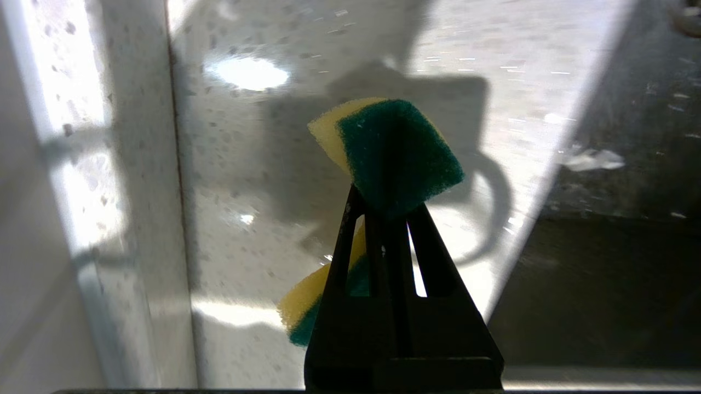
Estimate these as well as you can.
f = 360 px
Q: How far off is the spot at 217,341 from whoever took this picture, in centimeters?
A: 17.8 cm
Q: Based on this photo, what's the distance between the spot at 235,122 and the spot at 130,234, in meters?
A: 0.051 m
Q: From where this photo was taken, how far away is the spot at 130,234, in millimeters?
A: 109 mm
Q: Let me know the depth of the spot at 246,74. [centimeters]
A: 12.1 cm
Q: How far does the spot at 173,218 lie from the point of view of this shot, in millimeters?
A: 137 mm
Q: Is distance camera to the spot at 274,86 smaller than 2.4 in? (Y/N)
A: N
